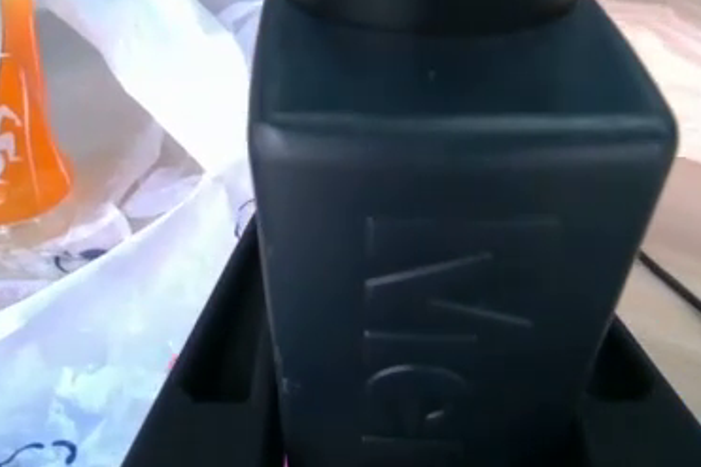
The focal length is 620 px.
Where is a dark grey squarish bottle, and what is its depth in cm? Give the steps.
Pixel: (463, 129)
Opposite edges: (259, 224), (647, 224)
Apparent span = 647 - 259 = 388 px
Actual span ≈ 3.3 cm
Depth = focal length × actual span / apparent span = 620 × 3.3 / 388 = 5.3 cm
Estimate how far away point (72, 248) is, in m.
0.320
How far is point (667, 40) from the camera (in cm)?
43.5
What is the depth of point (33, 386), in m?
0.210
